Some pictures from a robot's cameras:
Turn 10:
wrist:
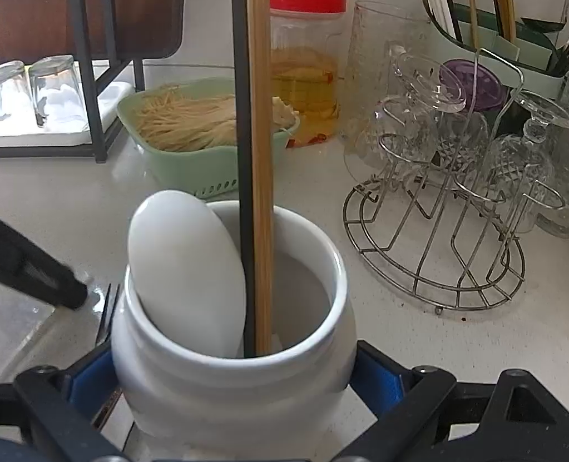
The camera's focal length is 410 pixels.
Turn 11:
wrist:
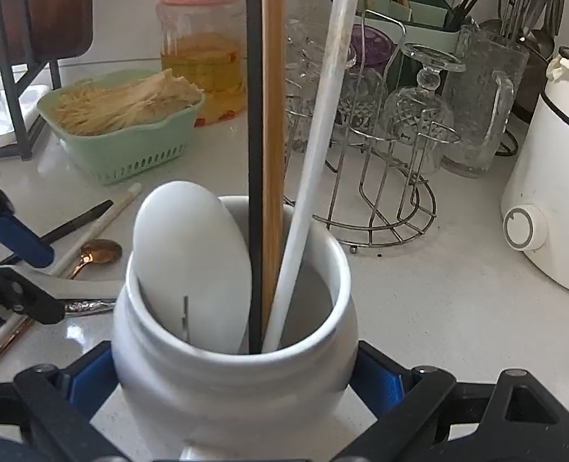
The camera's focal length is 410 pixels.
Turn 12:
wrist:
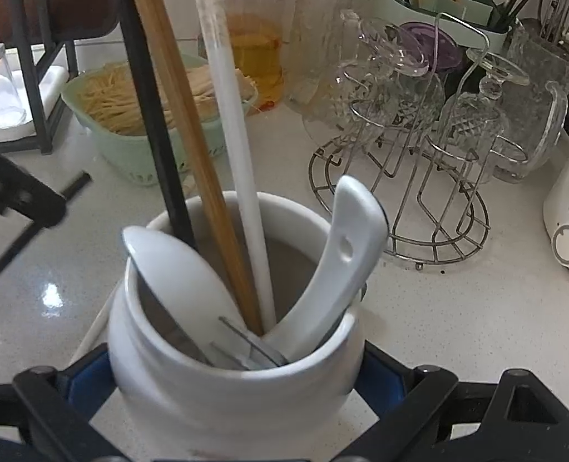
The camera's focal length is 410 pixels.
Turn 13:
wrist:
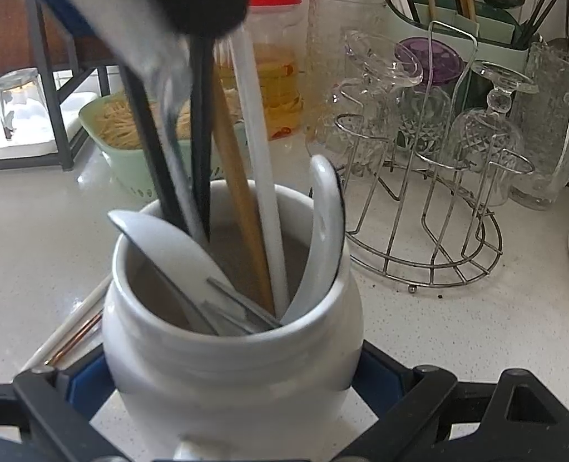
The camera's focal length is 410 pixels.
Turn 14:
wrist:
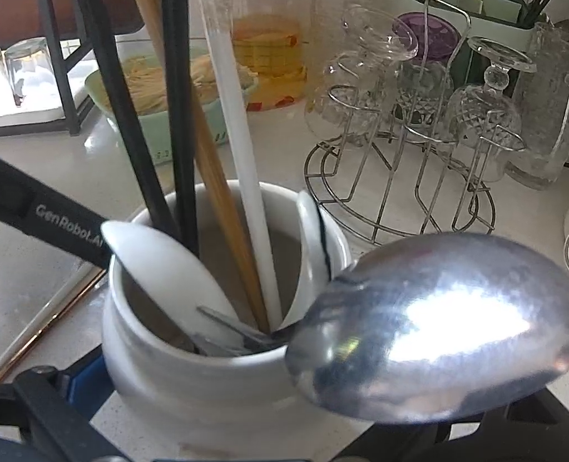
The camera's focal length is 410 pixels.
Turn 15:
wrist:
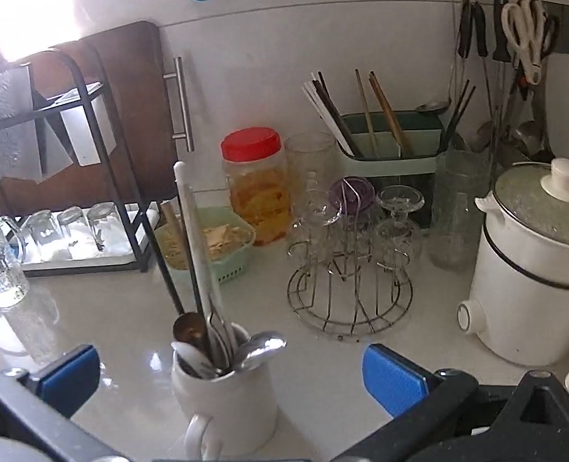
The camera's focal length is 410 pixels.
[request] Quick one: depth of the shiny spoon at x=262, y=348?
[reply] 31.6 centimeters
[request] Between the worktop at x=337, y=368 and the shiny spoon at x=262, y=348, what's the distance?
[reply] 17.0 centimeters
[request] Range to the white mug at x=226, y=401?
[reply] 31.1 centimeters
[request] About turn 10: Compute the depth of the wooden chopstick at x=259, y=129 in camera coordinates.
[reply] 9.8 centimeters
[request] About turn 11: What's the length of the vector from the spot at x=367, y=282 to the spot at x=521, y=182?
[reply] 18.8 centimeters
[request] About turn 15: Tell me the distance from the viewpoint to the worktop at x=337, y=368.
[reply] 45.3 centimeters
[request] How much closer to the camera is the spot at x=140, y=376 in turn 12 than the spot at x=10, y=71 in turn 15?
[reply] 36.0 centimeters
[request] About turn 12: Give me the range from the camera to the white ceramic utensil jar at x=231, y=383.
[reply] 8.5 centimeters
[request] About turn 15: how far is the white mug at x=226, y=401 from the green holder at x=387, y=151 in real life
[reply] 43.3 centimeters
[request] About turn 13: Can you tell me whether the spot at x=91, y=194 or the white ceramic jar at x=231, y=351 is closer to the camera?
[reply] the white ceramic jar at x=231, y=351
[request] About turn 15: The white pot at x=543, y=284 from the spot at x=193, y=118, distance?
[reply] 57.0 centimeters
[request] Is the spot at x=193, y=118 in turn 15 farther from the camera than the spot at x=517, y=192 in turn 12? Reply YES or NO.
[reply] YES
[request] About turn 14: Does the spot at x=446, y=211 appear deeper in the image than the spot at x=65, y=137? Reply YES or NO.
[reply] NO
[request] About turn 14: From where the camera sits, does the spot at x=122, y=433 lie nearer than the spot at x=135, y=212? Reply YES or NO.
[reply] YES
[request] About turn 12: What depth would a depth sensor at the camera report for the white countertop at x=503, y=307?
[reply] 28.6 centimeters
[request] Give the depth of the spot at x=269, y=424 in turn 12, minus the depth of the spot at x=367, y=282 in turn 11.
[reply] -21.0 centimeters
